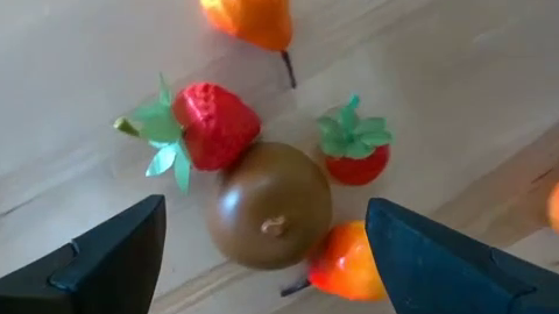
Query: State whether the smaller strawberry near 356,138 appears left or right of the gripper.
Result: Right.
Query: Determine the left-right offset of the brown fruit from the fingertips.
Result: Right: 0.4 centimetres.
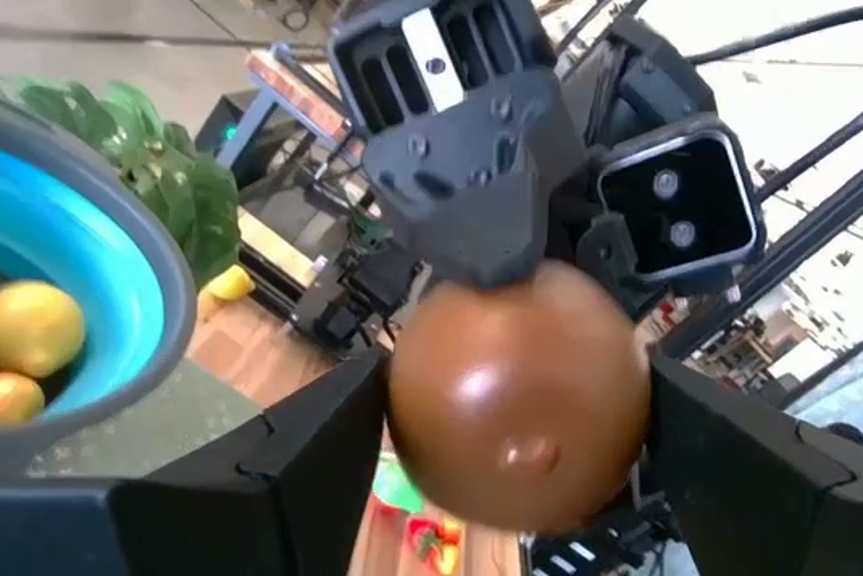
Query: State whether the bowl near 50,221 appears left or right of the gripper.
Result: Left.
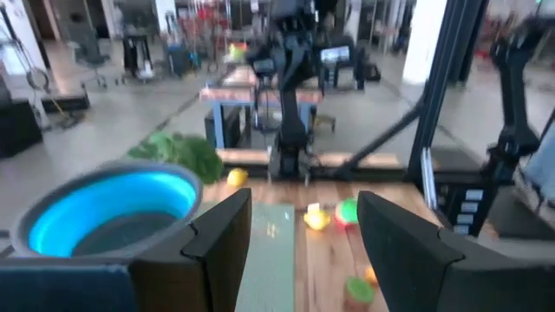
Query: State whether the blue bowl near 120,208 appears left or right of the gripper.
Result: Left.
